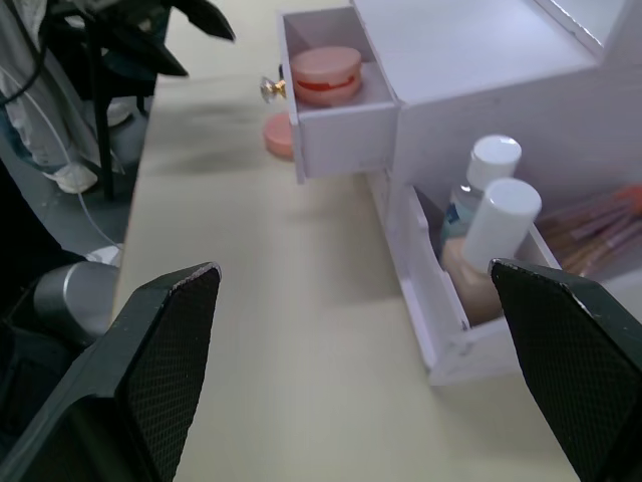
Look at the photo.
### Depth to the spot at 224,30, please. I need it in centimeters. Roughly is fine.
38 cm.

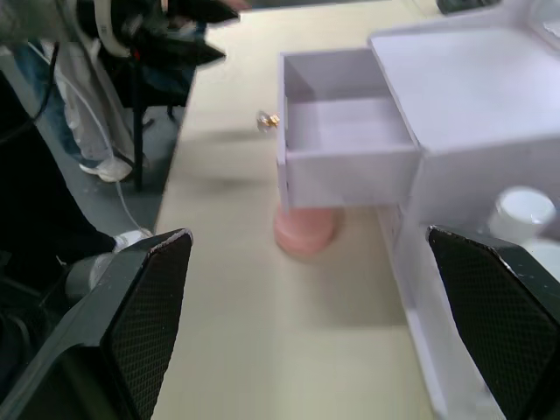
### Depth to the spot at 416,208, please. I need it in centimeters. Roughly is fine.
23 cm.

